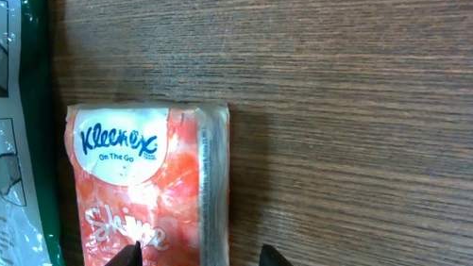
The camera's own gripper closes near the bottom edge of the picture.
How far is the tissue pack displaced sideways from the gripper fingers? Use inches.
0.6 inches left.
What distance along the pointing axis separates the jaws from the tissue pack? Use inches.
~0.3 inches.
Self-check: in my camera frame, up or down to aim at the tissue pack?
Up.
